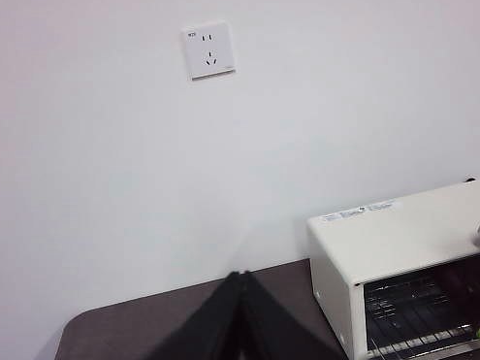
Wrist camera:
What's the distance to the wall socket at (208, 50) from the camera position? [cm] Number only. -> 83.1
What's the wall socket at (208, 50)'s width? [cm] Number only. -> 9.3
